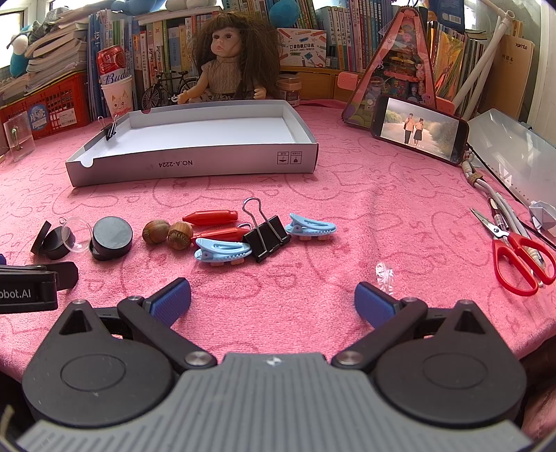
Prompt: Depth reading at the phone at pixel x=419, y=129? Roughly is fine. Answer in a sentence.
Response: The distance between the lens and the phone at pixel x=419, y=129 is 36 centimeters.

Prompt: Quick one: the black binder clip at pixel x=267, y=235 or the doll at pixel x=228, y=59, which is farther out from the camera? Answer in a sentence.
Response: Of the doll at pixel x=228, y=59 and the black binder clip at pixel x=267, y=235, the one sitting further away is the doll.

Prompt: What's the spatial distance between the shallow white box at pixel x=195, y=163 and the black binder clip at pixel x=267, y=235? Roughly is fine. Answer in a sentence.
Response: The shallow white box at pixel x=195, y=163 and the black binder clip at pixel x=267, y=235 sit about 13 centimeters from each other.

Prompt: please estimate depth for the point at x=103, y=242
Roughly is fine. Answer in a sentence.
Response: The distance between the camera and the point at x=103, y=242 comes out to 16 centimeters.

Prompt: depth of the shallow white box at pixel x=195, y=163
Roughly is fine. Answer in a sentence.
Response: The z-distance from the camera to the shallow white box at pixel x=195, y=163 is 26 centimeters.

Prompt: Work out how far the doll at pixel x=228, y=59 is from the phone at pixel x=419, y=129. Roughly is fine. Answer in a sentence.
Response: The distance separating the doll at pixel x=228, y=59 and the phone at pixel x=419, y=129 is roughly 38 centimeters.

